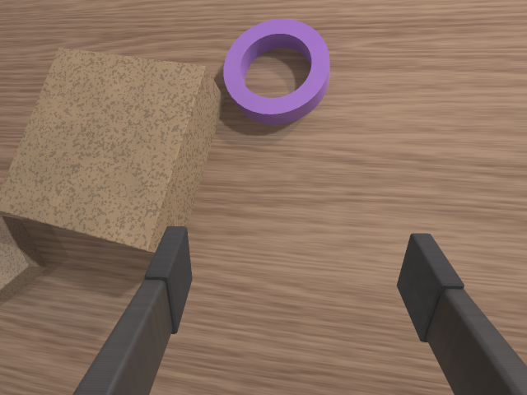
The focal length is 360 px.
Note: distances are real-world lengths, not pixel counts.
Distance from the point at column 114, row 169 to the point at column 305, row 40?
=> 9.1in
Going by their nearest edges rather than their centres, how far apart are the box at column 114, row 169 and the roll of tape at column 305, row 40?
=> 0.3in
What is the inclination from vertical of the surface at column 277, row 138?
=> 90 degrees
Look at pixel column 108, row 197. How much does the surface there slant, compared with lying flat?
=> 0 degrees
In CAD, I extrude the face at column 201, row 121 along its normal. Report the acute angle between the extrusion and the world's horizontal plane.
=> 0 degrees
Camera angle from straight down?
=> 17 degrees
